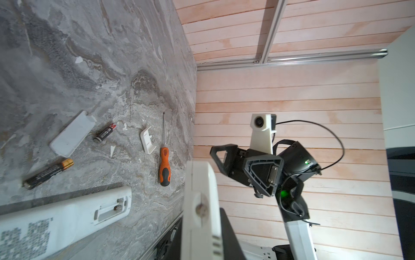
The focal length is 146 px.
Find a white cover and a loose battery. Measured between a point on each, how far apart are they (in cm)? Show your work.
White cover: pixel (72, 134), depth ≈ 18.7 cm
Loose battery: pixel (105, 133), depth ≈ 22.7 cm
Gap across the image ≈ 1.6 cm
Depth gap = 22.7 - 18.7 = 4.0 cm
Distance = √(gap across the image² + depth gap²) = √(1.6² + 4.0²) = 4.3 cm
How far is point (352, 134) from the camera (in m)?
0.719
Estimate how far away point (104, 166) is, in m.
0.237
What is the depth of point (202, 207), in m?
0.068
